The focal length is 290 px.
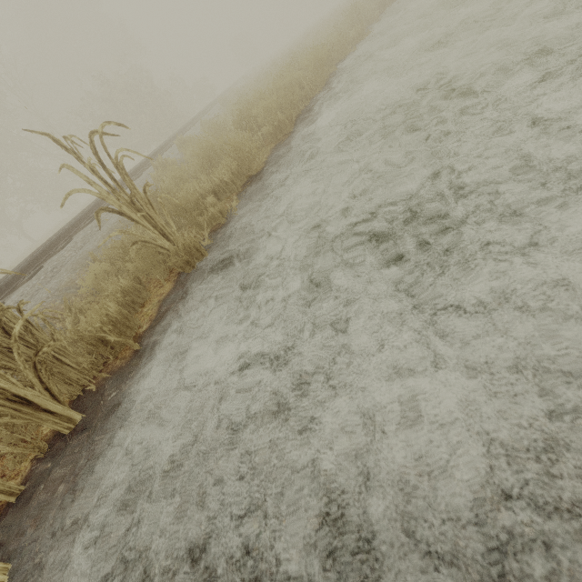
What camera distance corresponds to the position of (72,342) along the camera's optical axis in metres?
3.08

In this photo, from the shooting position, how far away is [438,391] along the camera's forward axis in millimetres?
1293

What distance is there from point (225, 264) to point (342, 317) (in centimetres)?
175

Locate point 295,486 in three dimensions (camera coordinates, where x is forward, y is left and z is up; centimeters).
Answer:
(132, -2, -88)

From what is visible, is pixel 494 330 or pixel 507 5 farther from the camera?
pixel 507 5

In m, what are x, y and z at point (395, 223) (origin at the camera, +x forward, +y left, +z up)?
(2.21, -0.79, 0.52)

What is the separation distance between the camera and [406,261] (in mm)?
1898

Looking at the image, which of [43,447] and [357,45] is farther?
[357,45]

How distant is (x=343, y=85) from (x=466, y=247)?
596cm

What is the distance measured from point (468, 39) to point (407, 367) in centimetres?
525

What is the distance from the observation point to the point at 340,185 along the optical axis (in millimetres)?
3100

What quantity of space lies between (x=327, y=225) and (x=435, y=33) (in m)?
5.42

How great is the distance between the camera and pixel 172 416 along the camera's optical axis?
2008 mm

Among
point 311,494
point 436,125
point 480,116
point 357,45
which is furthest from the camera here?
point 357,45

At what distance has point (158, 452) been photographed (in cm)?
185

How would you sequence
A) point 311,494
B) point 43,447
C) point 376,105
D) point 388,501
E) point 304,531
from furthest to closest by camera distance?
1. point 376,105
2. point 43,447
3. point 311,494
4. point 304,531
5. point 388,501

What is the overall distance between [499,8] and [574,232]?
5192mm

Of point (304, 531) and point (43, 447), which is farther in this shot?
point (43, 447)

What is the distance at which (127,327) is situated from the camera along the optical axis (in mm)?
2947

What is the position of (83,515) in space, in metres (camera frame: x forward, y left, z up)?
(1.80, 1.28, -1.39)

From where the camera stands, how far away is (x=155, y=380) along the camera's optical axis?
2.39m

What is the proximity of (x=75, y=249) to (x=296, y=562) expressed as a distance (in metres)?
6.48
